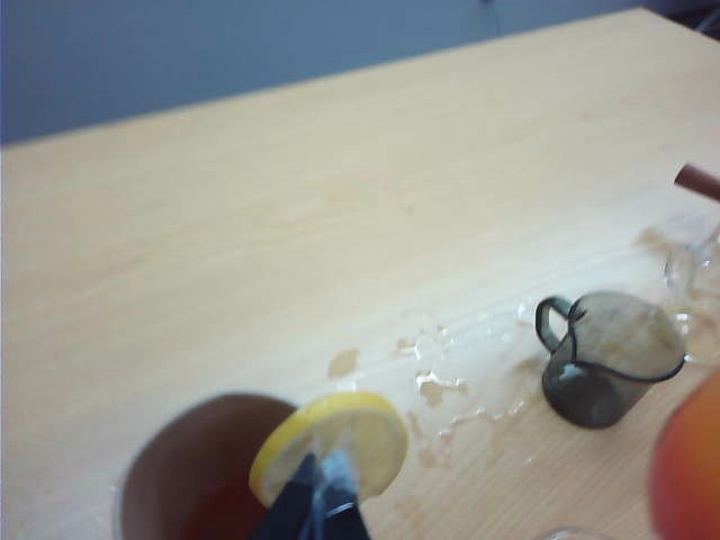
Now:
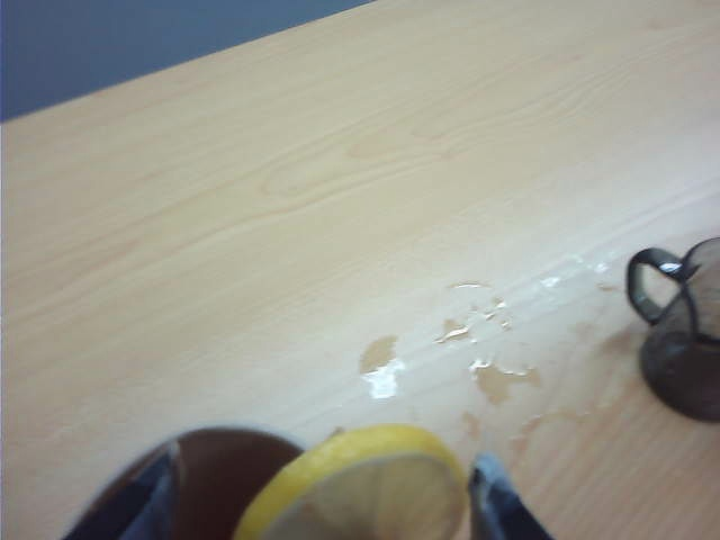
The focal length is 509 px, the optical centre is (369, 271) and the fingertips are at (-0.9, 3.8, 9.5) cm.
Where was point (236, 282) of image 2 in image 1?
[231, 297]
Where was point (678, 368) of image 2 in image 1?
[568, 387]
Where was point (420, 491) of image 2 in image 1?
[377, 436]
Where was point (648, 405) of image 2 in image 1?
[545, 413]
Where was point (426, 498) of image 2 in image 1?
[380, 442]
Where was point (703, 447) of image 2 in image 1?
[582, 446]
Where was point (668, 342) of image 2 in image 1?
[560, 367]
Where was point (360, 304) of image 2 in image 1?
[331, 322]
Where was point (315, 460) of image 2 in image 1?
[316, 408]
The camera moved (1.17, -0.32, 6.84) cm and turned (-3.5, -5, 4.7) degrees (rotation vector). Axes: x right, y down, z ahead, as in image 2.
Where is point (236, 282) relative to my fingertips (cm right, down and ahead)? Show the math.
In image 1: (231, 297)
Lens distortion: small
Without the rotation = (231, 297) rotated by (3.5, 5, -4.7) degrees = (279, 275)
Parallax in x = 279 - 236 = 43 px
Pixels from centre = 279 - 369 = -90 px
Depth = (focal length * move right - pixels from centre * move ahead) / parallax = (509 * 1.17 - (-90) * 6.84) / 43 = (595.53 - (-615.6)) / 43 = 1211.13 / 43 = 28.2 cm
Right of the camera = (x - centre x) * depth / focal length = (236 - 369) * 28.2 / 509 = -7.4 cm
Down from the camera = (y - centre y) * depth / focal length = (282 - 271) * 28.2 / 509 = 0.6 cm
Offset = (right, down, depth) - fingertips = (-7.4, 0.6, 28.2) - (-0.9, 3.8, 9.5) = (-6.5, -3.2, 18.7) cm
Is that point where the fingertips would close? no
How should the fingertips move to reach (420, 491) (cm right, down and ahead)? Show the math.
In image 1: (377, 436)
Lens distortion: small
Without the rotation = (377, 436) rotated by (3.5, 5, -4.7) degrees = (433, 400)
Parallax in y = 400 - 491 = -91 px
Pixels from centre = 400 - 271 = 129 px
Depth = (focal length * move down - pixels from centre * move ahead) / parallax = (509 * (-0.32) - 129 * 6.84) / (-91) = (-162.88 - 882.36) / (-91) = -1045.24 / (-91) = 11.5 cm
Right of the camera = (x - centre x) * depth / focal length = (420 - 369) * 11.5 / 509 = 1.2 cm
Down from the camera = (y - centre y) * depth / focal length = (491 - 271) * 11.5 / 509 = 5.0 cm
Offset = (right, down, depth) - fingertips = (1.2, 5.0, 11.5) - (-0.9, 3.8, 9.5) = (2.1, 1.2, 2.0) cm
Is that point where the fingertips would close? no
